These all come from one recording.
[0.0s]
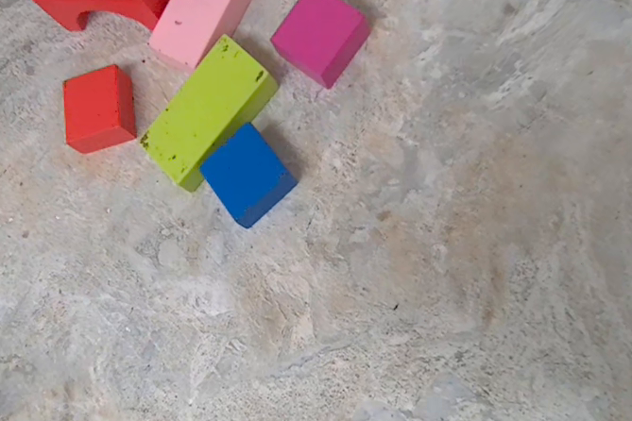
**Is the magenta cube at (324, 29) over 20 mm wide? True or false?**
true

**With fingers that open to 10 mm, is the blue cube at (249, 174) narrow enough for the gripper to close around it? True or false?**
false

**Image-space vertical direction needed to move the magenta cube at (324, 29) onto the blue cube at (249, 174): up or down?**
down

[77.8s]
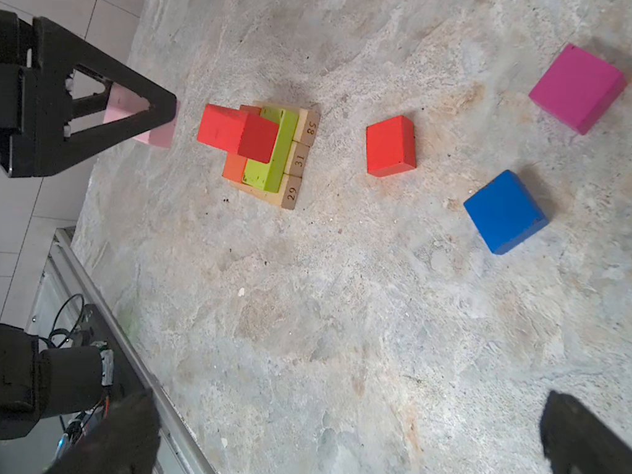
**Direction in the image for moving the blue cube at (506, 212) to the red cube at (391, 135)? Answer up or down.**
up

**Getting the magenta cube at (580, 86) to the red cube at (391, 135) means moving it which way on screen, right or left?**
left

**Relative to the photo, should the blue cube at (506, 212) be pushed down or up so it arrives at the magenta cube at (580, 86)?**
up

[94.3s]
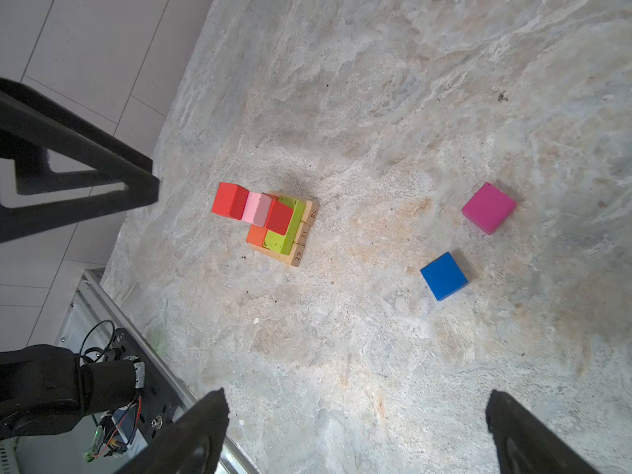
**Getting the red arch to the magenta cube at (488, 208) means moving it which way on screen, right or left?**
right

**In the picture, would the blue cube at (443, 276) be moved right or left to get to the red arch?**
left

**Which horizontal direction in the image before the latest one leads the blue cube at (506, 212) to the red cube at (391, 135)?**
left

